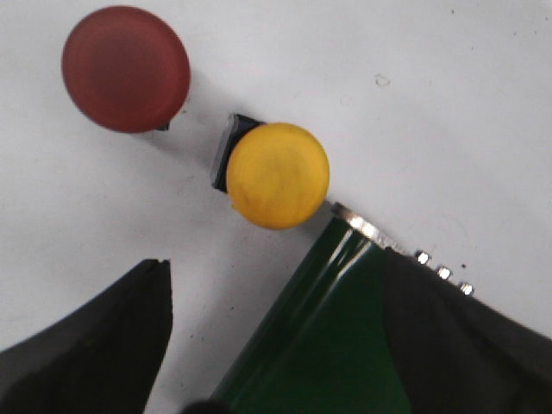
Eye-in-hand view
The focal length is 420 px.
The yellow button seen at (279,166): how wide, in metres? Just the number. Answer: 0.038
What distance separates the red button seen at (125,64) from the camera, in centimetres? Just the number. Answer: 13.4
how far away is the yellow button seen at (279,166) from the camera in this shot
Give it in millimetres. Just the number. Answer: 151
